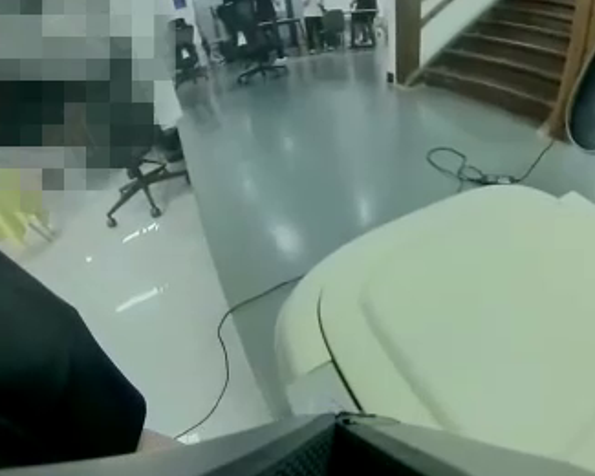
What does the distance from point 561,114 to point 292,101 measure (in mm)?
1931

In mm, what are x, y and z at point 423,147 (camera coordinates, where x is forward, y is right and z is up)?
(1271, 615, 466)

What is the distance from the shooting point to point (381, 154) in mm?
1261

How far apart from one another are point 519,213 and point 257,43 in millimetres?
4181

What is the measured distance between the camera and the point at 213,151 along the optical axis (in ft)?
5.552

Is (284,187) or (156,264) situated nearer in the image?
(284,187)

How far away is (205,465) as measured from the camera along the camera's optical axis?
5.8cm

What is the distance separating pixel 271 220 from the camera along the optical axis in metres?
0.995

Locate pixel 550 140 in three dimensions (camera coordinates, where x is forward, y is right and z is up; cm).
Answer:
(121.1, 145.0, 63.3)

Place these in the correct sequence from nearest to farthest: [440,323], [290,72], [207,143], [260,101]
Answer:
[440,323]
[207,143]
[260,101]
[290,72]

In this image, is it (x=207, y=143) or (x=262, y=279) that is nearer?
(x=262, y=279)

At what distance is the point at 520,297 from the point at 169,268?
5.507ft

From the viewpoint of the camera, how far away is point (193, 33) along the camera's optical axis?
4.333 m

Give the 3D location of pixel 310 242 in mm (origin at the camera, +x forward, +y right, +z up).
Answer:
(866, 39, -14)

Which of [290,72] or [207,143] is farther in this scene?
[290,72]

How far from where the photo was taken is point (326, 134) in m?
1.567

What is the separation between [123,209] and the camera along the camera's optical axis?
2.196 m

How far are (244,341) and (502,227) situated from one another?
0.597m

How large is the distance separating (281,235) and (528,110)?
189.7 centimetres

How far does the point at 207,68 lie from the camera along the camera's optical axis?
4.616 meters

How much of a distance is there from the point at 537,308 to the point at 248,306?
663mm

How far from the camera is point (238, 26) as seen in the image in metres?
3.192

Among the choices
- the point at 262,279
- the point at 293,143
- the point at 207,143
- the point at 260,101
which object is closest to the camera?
the point at 262,279
